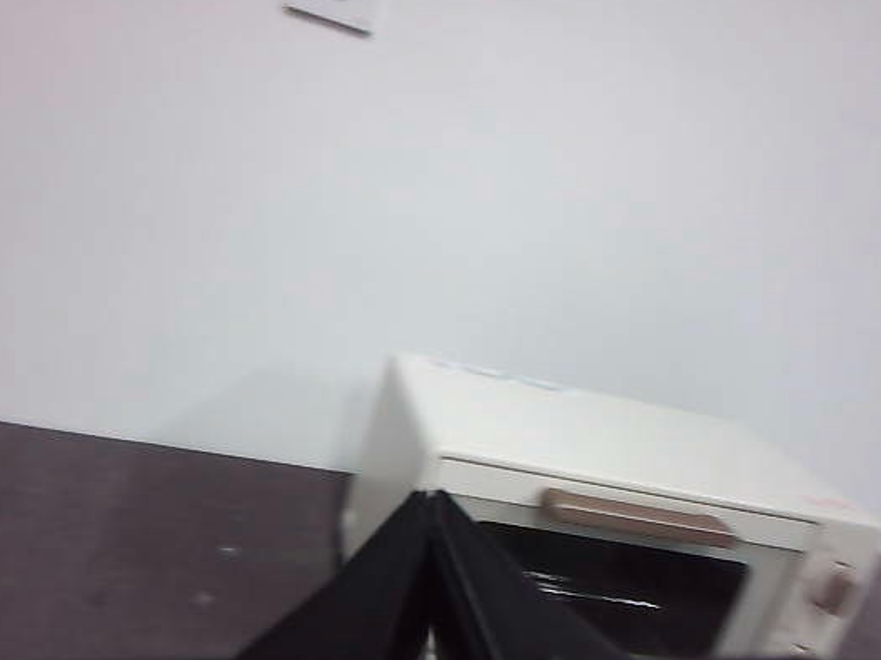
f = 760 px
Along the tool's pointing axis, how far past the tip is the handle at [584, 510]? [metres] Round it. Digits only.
0.31
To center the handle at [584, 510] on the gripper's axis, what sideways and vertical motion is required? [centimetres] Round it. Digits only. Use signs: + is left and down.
(-10, 18)
